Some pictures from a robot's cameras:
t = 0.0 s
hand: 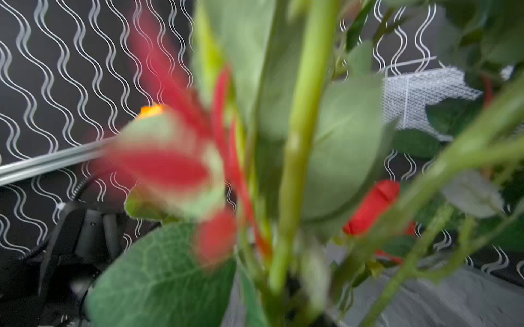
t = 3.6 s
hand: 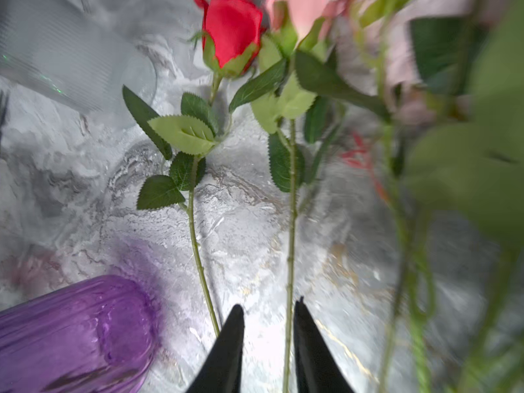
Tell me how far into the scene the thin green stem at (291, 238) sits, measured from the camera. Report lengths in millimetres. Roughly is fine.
174 mm.
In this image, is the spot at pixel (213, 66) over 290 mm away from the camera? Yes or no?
No.
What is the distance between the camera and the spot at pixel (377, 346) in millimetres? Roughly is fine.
147 mm.
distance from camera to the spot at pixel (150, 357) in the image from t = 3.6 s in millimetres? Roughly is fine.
207 mm.
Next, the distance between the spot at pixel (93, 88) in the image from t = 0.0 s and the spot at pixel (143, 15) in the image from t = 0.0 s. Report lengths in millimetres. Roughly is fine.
198 mm.
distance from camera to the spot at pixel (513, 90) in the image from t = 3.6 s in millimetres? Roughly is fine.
78 mm.
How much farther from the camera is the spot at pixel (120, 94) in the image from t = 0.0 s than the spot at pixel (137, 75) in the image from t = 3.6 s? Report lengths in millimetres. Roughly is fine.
212 mm.
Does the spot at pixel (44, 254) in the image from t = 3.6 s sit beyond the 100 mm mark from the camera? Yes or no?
Yes.
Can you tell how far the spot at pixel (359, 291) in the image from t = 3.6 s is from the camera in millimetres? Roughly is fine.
154 mm.
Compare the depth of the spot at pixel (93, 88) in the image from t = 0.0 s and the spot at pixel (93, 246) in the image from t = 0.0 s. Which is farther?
The spot at pixel (93, 88) in the image from t = 0.0 s.
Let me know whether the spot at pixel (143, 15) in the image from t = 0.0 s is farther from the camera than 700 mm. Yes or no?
No.
